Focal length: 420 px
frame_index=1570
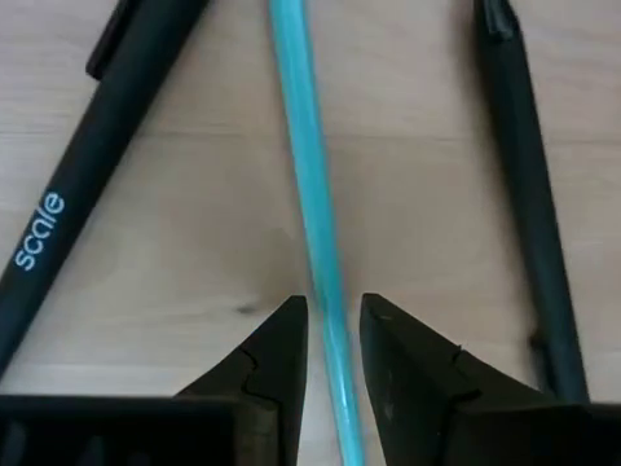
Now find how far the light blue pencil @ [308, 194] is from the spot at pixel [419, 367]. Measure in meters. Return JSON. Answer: {"answer_m": 0.049}
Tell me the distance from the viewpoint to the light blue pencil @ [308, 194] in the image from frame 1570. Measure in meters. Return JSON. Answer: {"answer_m": 0.100}
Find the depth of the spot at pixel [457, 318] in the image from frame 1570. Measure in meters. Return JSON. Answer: {"answer_m": 0.128}
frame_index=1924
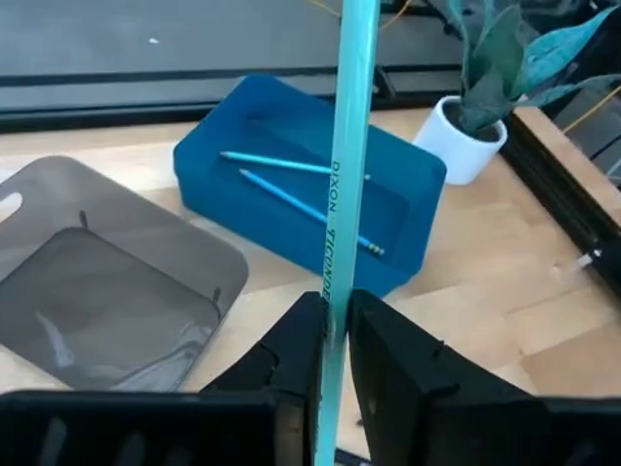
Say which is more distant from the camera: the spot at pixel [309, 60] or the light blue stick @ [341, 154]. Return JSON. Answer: {"answer": "spot at pixel [309, 60]"}
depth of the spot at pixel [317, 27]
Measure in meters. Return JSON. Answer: {"answer_m": 2.669}
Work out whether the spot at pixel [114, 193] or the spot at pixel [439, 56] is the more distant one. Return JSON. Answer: {"answer": "spot at pixel [439, 56]"}
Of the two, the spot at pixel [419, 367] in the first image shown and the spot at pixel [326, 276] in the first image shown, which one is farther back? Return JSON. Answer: {"answer": "spot at pixel [326, 276] in the first image shown"}
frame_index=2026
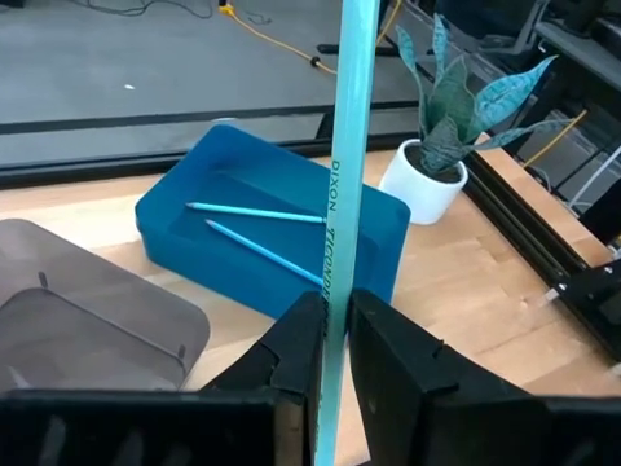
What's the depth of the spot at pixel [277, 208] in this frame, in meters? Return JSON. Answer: {"answer_m": 0.526}
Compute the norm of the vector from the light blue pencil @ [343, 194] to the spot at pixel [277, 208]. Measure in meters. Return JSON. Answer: {"answer_m": 0.436}
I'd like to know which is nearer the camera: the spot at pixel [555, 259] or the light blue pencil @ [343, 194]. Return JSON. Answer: {"answer": "light blue pencil @ [343, 194]"}
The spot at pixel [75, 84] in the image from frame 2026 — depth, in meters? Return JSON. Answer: {"answer_m": 2.042}
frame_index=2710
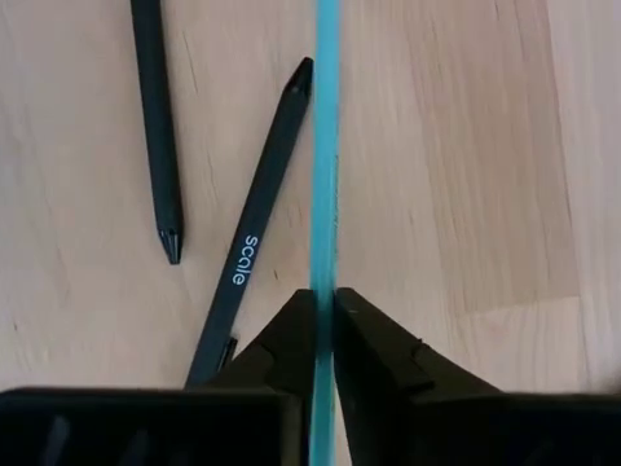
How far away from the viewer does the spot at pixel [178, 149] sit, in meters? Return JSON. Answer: {"answer_m": 0.154}
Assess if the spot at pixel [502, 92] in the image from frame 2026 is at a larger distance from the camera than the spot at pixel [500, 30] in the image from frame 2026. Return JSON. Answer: {"answer": false}
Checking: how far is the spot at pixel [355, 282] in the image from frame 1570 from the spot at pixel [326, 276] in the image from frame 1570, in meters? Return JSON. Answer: {"answer_m": 0.011}
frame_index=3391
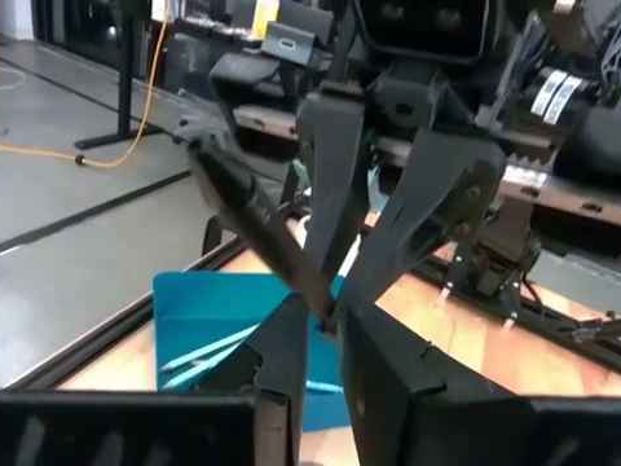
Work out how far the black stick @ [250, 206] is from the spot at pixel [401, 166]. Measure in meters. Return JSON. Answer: {"answer_m": 0.122}
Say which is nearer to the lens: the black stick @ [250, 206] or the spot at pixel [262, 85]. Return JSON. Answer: {"answer": "black stick @ [250, 206]"}
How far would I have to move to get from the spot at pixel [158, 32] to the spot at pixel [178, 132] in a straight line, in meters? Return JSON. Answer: {"answer_m": 1.065}
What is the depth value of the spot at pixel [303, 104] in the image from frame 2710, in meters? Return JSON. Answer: {"answer_m": 0.148}
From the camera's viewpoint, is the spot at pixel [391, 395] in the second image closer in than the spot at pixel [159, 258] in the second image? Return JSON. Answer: {"answer": true}
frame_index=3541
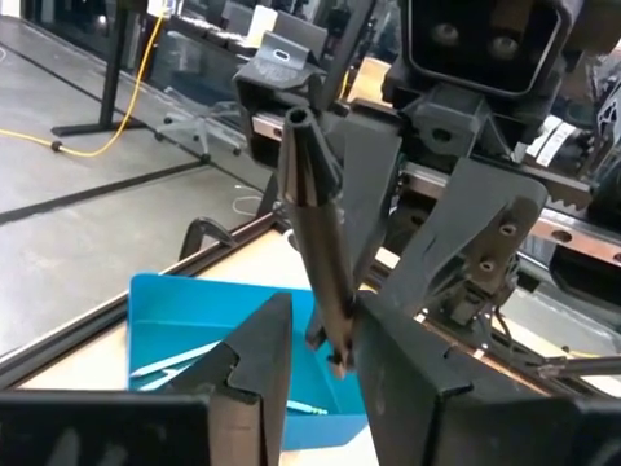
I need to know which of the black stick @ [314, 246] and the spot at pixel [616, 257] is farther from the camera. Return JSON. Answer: {"answer": "spot at pixel [616, 257]"}
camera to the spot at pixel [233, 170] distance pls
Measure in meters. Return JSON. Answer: {"answer_m": 3.054}
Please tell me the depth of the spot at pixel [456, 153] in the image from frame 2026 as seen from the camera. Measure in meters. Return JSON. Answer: {"answer_m": 0.508}
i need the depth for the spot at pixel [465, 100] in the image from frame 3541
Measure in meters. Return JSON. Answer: {"answer_m": 0.154}
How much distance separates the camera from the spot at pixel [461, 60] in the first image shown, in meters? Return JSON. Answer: {"answer_m": 0.100}
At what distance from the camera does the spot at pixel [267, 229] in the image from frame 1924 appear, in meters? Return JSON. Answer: {"answer_m": 0.408}
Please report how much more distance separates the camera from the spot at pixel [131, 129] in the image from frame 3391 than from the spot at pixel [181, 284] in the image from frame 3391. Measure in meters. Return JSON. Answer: {"answer_m": 2.467}
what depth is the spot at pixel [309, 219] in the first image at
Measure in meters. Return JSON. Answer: {"answer_m": 0.103}
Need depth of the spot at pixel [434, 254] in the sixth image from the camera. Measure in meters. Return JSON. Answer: {"answer_m": 0.139}
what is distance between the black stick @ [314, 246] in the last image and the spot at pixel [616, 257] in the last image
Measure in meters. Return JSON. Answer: {"answer_m": 0.132}
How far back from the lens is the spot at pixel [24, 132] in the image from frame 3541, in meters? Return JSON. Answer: {"answer_m": 2.333}
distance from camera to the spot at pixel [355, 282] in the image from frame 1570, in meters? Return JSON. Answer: {"answer_m": 0.116}
